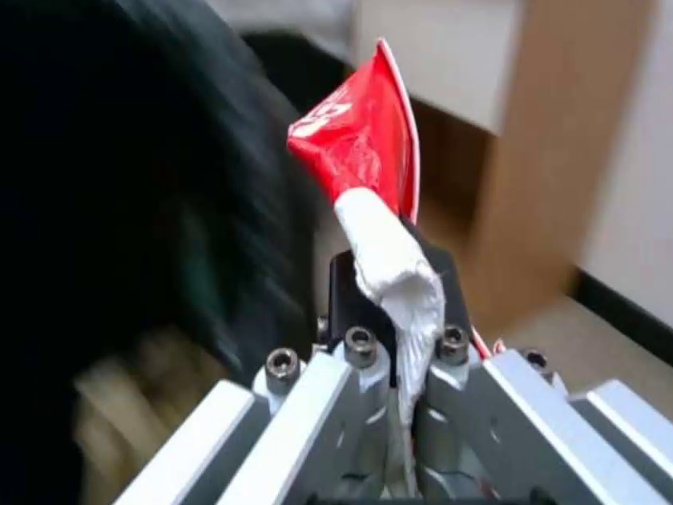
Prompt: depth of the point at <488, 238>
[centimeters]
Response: It's 56.0 centimeters away.

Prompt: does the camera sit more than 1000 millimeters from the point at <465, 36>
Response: No

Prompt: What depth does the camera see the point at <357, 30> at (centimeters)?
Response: Looks like 78.3 centimeters.

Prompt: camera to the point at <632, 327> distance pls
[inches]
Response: Around 27.9 inches.

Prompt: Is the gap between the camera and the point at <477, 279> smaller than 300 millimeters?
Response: No

